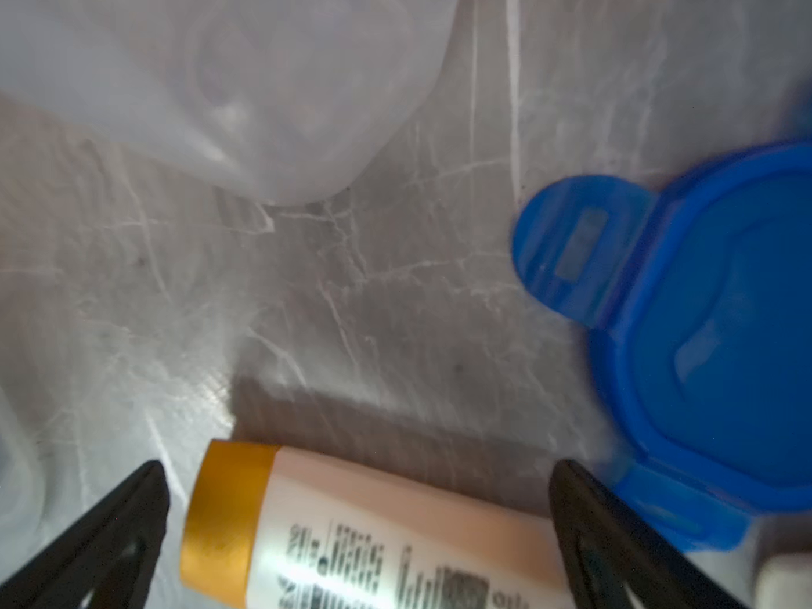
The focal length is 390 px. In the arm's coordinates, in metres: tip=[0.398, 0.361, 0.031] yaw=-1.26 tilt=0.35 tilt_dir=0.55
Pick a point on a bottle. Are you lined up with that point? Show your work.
Bottle: pixel (314, 534)
Spot straight below the gripper: (360, 479)
Offset right in the image ≈ -0.010 m
Offset up in the image ≈ -0.011 m
Image right, in the arm's axes = (cos(yaw), sin(yaw)) = (cos(-1.26), sin(-1.26)) = (0.306, -0.952)
Image up, in the arm's axes = (-sin(yaw), cos(yaw)) = (0.952, 0.306)
Move = offset right · image right + offset up · image up = -0.010 · (0.306, -0.952) + (-0.011) · (0.952, 0.306) = (-0.014, 0.006) m
Goal = tip + move = (0.398, 0.361) + (-0.014, 0.006) = (0.384, 0.367) m
Distance to move = √((-0.014)² + 0.006²) = 0.015 m
Lined up (within 0.02 m)? 0.015 < 0.02, so yes
